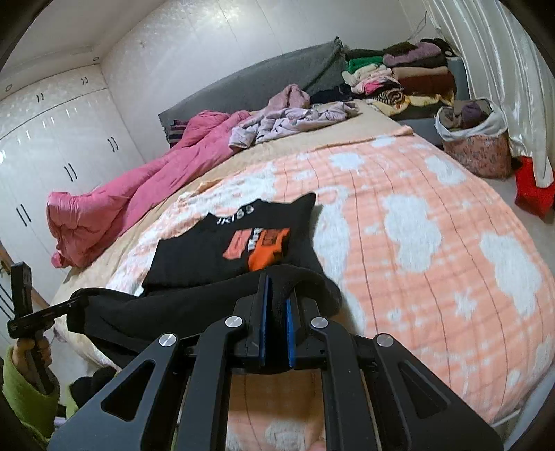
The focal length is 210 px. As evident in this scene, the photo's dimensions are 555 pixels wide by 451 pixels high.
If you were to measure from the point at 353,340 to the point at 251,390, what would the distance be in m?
0.198

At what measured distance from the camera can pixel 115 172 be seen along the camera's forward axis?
2.112m

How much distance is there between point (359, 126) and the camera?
776 millimetres

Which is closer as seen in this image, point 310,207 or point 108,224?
point 310,207

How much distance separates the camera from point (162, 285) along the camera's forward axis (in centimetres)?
36.5

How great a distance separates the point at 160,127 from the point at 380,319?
2.990 meters

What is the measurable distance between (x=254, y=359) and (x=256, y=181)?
59.9 centimetres

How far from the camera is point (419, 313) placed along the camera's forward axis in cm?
18.0

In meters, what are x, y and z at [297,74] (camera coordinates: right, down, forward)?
(0.201, -1.453, 1.636)

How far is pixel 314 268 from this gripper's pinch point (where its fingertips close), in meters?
0.154

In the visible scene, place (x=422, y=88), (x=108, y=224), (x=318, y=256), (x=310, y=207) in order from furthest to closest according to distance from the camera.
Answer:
1. (x=422, y=88)
2. (x=108, y=224)
3. (x=310, y=207)
4. (x=318, y=256)

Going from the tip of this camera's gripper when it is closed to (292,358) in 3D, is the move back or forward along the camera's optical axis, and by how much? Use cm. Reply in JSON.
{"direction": "back", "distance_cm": 6.8}

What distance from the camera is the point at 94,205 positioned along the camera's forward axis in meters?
0.735

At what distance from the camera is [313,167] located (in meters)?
0.585

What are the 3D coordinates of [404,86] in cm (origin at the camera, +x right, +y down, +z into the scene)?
(96.5, -105.7, 111.5)

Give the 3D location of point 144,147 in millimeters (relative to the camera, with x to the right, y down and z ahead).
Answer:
(-1876, -1143, 2474)

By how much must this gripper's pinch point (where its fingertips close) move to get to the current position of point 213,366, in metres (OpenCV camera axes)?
(-0.020, 0.005, -0.077)

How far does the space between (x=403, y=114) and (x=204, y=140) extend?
4.578 feet

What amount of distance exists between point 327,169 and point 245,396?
520 millimetres

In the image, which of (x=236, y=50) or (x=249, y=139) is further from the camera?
(x=236, y=50)

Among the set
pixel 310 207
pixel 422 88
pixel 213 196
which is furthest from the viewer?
pixel 422 88

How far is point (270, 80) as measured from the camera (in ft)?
5.608

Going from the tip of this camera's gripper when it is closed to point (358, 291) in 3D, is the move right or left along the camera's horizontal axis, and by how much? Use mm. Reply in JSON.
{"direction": "right", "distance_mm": 99}

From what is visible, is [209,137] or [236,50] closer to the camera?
[209,137]

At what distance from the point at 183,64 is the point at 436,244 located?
2796 millimetres

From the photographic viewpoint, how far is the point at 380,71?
1147mm

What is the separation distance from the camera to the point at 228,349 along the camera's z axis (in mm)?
63
